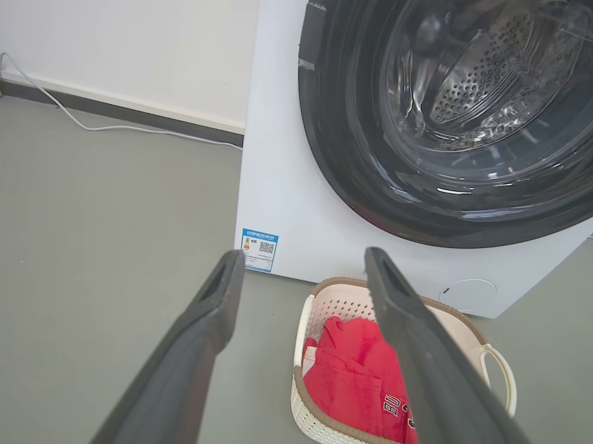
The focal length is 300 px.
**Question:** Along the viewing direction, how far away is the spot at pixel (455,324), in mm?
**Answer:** 482

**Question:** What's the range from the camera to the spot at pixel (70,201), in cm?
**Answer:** 73.0

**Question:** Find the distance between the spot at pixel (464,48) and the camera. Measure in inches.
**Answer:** 14.6

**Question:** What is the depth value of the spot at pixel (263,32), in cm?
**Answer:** 37.2

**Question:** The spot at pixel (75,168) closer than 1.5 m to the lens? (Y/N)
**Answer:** Y.

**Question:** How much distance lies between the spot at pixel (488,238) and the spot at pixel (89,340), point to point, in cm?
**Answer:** 67.5

